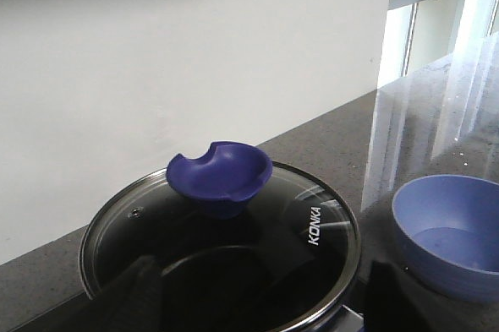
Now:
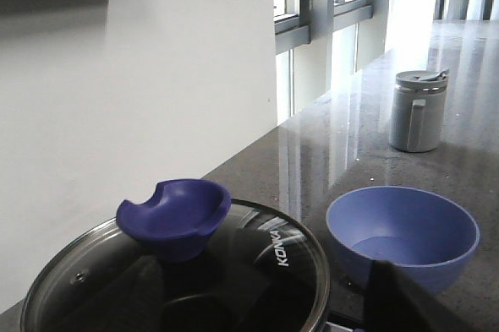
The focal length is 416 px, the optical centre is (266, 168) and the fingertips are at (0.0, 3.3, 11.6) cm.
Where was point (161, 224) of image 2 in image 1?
[202, 183]
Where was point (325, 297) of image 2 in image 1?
[347, 280]
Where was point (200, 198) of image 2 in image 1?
[246, 164]
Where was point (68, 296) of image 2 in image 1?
[125, 226]
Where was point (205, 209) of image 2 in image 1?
[246, 176]
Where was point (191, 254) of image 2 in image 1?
[228, 215]
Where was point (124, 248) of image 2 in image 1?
[175, 196]
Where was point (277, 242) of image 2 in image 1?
[315, 219]
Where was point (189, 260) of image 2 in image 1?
[228, 219]
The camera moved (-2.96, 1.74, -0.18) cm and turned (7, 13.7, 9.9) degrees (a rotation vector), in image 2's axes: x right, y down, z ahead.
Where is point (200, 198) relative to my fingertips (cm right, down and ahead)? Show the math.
Same point in image 1: (246, 164)
Lens distortion: small
Without the rotation = (246, 164) rotated by (-7, -13.7, -9.9) degrees = (147, 229)
Shift in x = 147 - 200 = -53 px
Pixels from centre = 147 - 266 = -119 px
Depth = (focal length × move right - pixels from centre × move ahead) / shift = (416 × (-2.96) - (-119) × (-0.18)) / (-53) = (-1231.36 - 21.42) / (-53) = -1252.78 / (-53) = 23.6 cm
Right of the camera = (x - centre x) × depth / focal length = (200 - 266) × 23.6 / 416 = -3.7 cm
Down from the camera = (y - centre y) × depth / focal length = (198 - 168) × 23.6 / 416 = 1.7 cm
Offset = (right, down, depth) - fingertips = (-3.7, 1.7, 23.6) - (0.0, 3.3, 11.6) = (-3.7, -1.6, 12.0) cm
Would the fingertips close on that exact spot? no
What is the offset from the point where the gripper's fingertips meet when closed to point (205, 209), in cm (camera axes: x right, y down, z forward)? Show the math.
Same point in image 1: (246, 176)
Lens distortion: small
Without the rotation = (246, 176) rotated by (-7, -13.7, -9.9) degrees = (149, 241)
Shift in x = 149 - 205 = -56 px
Pixels from centre = 149 - 266 = -117 px
Depth = (focal length × move right - pixels from centre × move ahead) / shift = (416 × (-2.96) - (-117) × (-0.18)) / (-56) = (-1231.36 - 21.06) / (-56) = -1252.42 / (-56) = 22.4 cm
Right of the camera = (x - centre x) × depth / focal length = (205 - 266) × 22.4 / 416 = -3.3 cm
Down from the camera = (y - centre y) × depth / focal length = (209 - 168) × 22.4 / 416 = 2.2 cm
Offset = (right, down, depth) - fingertips = (-3.3, 2.2, 22.4) - (0.0, 3.3, 11.6) = (-3.3, -1.1, 10.8) cm
Would the fingertips close on that exact spot? no
